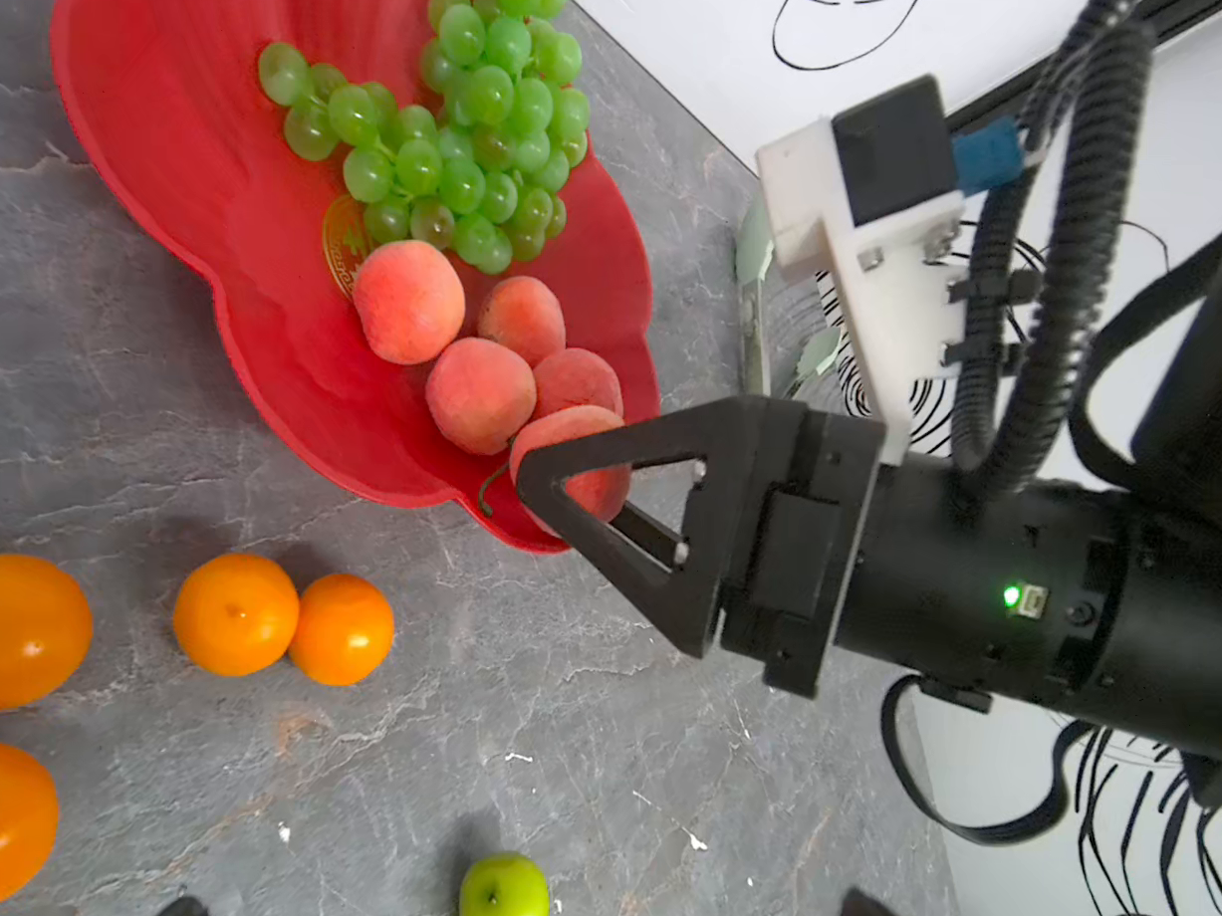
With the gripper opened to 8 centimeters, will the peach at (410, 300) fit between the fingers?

yes

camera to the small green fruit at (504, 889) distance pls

about 22.6 centimeters

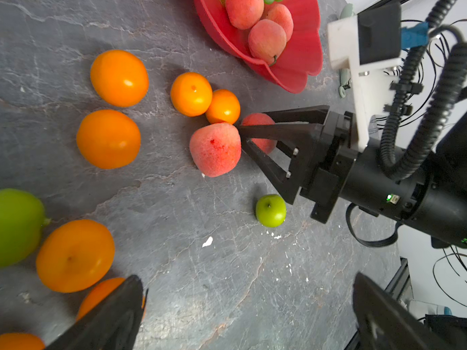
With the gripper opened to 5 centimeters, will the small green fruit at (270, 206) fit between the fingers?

yes

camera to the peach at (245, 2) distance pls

about 23.1 centimeters

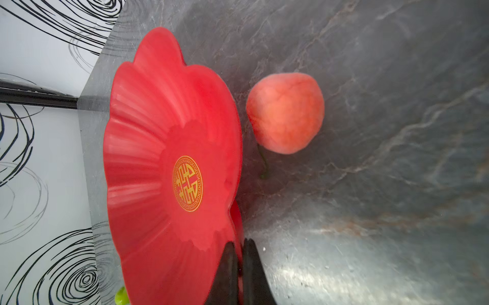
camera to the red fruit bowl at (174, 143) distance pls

about 20.7 centimeters

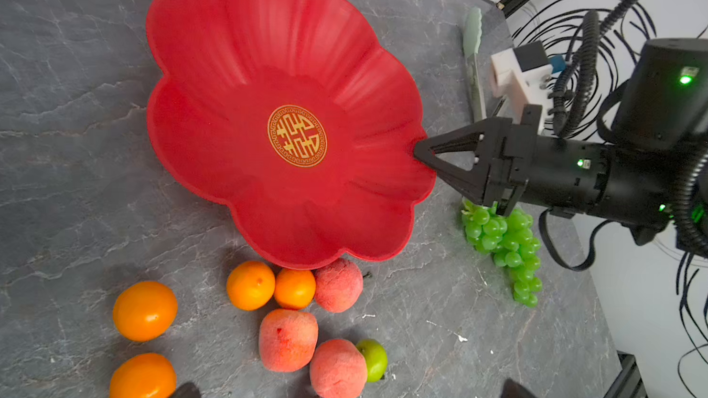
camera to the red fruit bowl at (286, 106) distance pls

about 30.2 centimeters

